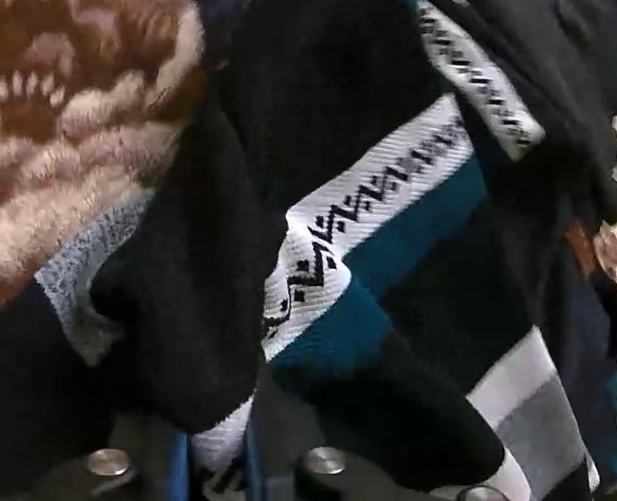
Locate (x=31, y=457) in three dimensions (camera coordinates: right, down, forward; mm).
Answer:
(-68, 54, 112)

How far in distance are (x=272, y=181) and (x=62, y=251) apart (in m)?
0.060

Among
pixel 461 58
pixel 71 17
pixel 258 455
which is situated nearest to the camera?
pixel 258 455

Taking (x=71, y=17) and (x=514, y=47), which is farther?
(x=514, y=47)

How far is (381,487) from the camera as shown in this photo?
0.079 meters

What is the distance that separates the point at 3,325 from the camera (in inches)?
4.46

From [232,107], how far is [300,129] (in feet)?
0.077

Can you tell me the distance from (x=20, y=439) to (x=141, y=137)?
0.092 meters

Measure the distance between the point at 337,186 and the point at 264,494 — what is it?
10.0 centimetres

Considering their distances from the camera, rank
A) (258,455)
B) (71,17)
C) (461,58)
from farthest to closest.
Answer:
(461,58), (71,17), (258,455)

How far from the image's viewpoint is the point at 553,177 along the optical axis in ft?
0.867

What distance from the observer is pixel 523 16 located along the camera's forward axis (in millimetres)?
252

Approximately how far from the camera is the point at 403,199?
16.8cm

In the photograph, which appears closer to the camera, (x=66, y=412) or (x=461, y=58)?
(x=66, y=412)

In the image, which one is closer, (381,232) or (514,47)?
(381,232)

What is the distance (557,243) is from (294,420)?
241mm

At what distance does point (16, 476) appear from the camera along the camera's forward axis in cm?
11.0

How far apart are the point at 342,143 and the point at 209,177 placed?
0.175 feet

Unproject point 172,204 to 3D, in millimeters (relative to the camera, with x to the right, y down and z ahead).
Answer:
(-31, -11, 117)

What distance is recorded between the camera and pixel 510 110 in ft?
0.759

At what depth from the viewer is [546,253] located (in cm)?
27.7

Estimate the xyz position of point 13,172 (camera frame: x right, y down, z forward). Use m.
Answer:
(-0.078, -0.021, 0.123)

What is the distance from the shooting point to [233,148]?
123 mm
